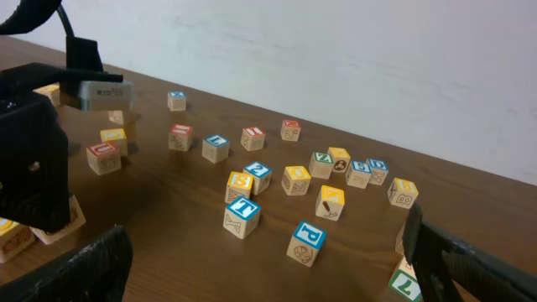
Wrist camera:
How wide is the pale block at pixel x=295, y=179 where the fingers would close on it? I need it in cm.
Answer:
3.9 centimeters wide.
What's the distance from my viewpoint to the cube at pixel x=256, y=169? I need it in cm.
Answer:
About 37.3 centimeters.
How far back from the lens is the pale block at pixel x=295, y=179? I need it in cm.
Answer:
37.5 centimeters, roughly.
